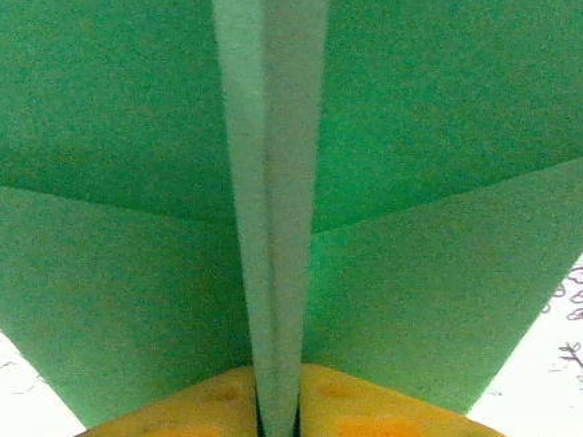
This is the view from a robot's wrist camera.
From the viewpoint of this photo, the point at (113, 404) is 9.3 cm away.
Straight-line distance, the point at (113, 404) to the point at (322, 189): 5.4 cm.
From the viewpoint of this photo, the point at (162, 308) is 8.3 cm away.
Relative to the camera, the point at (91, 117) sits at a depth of 7.7 cm.
